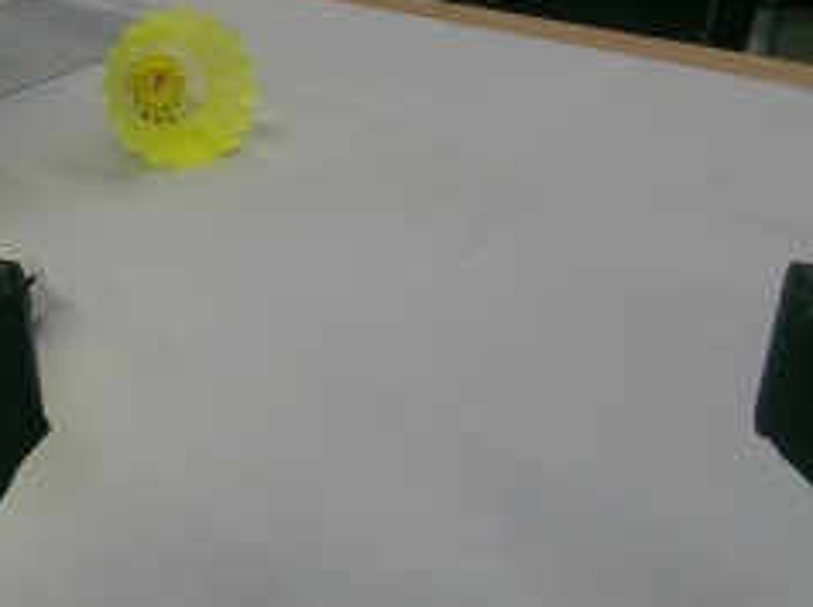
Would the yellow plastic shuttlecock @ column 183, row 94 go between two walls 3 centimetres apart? Nope.
